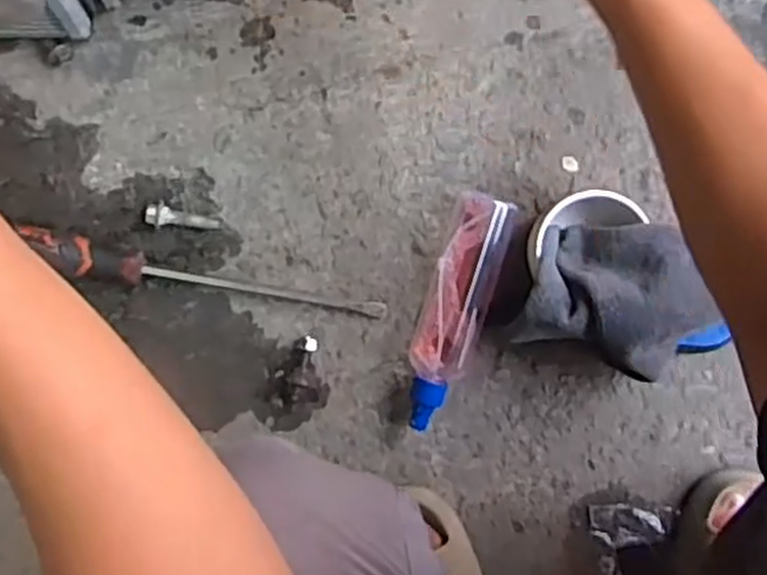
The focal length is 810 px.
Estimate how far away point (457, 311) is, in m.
0.63
